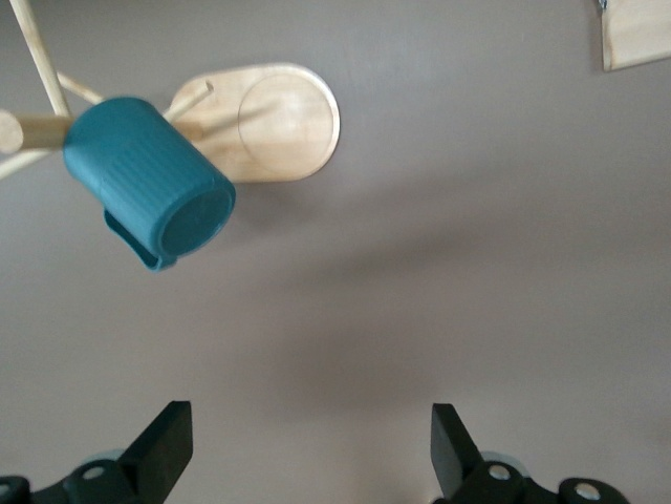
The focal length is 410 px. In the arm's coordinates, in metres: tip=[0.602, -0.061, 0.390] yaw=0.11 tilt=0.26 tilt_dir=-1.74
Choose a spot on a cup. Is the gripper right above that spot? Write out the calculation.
Cup: at (147, 181)
Going straight down, the gripper lands at: (351, 204)
Offset right in the image ≈ -0.123 m
Offset up in the image ≈ 0.075 m
Image right, in the arm's axes = (cos(yaw), sin(yaw)) = (cos(0.11), sin(0.11)) = (0.994, 0.110)
Image up, in the arm's axes = (-sin(yaw), cos(yaw)) = (-0.110, 0.994)
Move = offset right × image right + offset up × image up = -0.123 × (0.994, 0.110) + 0.075 × (-0.110, 0.994) = (-0.131, 0.061) m
Goal = tip + move = (0.602, -0.061) + (-0.131, 0.061) = (0.471, 0.000) m
Length of the move = √((-0.131)² + 0.061²) = 0.145 m
Lined up (within 0.02 m)? 0.145 ≥ 0.02, so no
